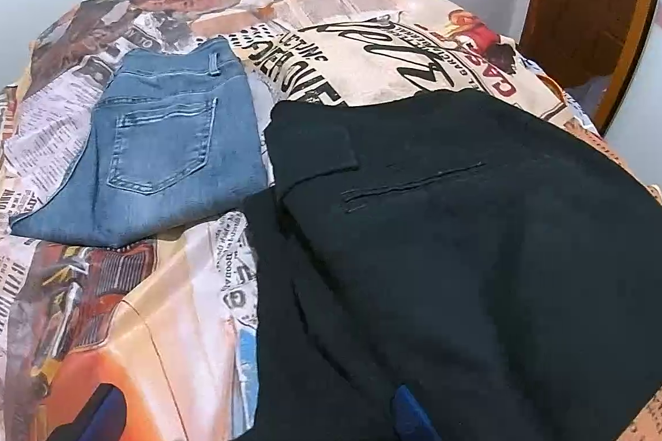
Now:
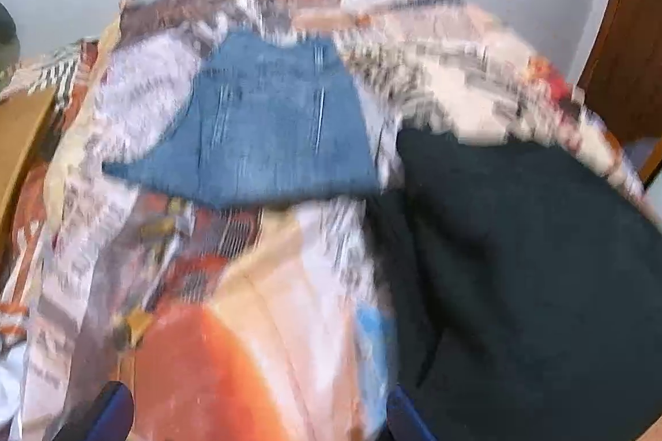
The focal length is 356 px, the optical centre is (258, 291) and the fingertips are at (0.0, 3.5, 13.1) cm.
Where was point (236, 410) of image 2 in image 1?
out of view
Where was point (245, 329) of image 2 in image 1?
[138, 367]
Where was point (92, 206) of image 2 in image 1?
out of view
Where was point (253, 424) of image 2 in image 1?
out of view
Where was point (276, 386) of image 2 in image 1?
[163, 425]
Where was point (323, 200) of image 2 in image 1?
[214, 219]
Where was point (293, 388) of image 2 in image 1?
[178, 426]
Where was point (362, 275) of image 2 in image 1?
[245, 293]
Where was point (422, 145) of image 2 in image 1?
[289, 124]
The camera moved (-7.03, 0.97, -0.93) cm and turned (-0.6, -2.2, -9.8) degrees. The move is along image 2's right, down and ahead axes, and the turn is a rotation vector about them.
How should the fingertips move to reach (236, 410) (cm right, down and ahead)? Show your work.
In image 1: out of view, so can't triangulate
Depth ~ 19.5 cm
Right of the camera ~ -1.3 cm
Down from the camera ~ 6.8 cm
Offset = (right, down, depth) - fingertips = (-1.3, 6.8, 19.5) - (0.0, 3.5, 13.1) = (-1.3, 3.3, 6.4) cm
Would the fingertips close on that exact spot? no
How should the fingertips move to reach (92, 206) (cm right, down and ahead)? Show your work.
In image 1: out of view, so can't triangulate
Depth ~ 26.4 cm
Right of the camera ~ -13.7 cm
Down from the camera ~ -7.0 cm
Offset = (right, down, depth) - fingertips = (-13.7, -7.0, 26.4) - (0.0, 3.5, 13.1) = (-13.7, -10.5, 13.3) cm
Would the fingertips close on that exact spot? no
